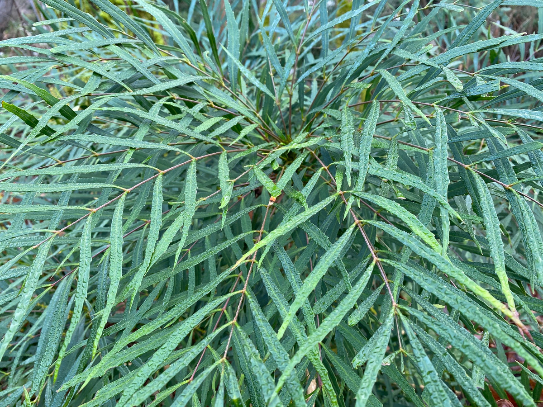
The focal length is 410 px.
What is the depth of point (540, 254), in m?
0.252
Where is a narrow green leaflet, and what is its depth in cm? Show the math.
Position in the image: (442, 173)
Endpoints: (437, 107), (445, 255)
Size in pixels = sqrt((445 - 437)**2 + (255 - 107)**2) = 148 px
True size ~ 9.5 cm
Distance = focal length * true size / size in pixels = 410 * 9.5 / 148 = 26.3 cm
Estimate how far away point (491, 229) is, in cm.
25.7
